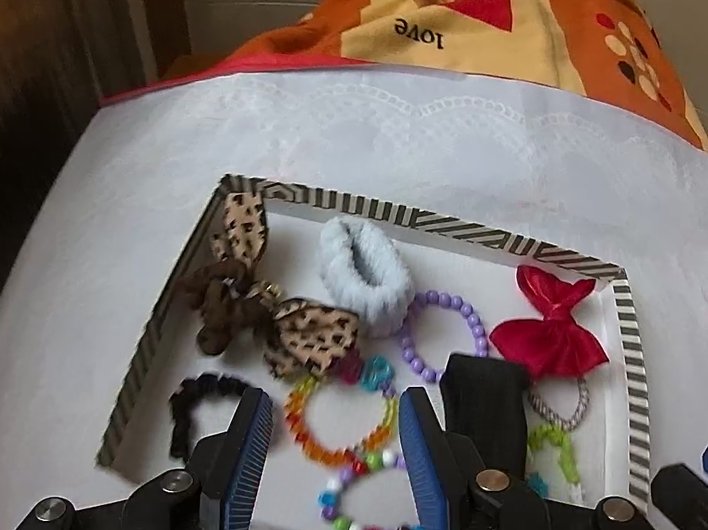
1. Suppose the black scrunchie @ x=225, y=386 gets towed away from the fluffy white scrunchie @ x=365, y=291. Which side of the black scrunchie @ x=225, y=386 is at the back, left or right?
right
2. Taking image rows numbered from the bottom, is the row of the black scrunchie @ x=225, y=386 minus the row of the fluffy white scrunchie @ x=365, y=291 positive or negative?
negative
3. If the photo were a map with north at the top, would the fluffy white scrunchie @ x=365, y=291 be south of the black scrunchie @ x=225, y=386?
no
4. If a scanner moves across this frame left to right, which of the fluffy white scrunchie @ x=365, y=291 or the black scrunchie @ x=225, y=386 gets scanned earlier?
the black scrunchie
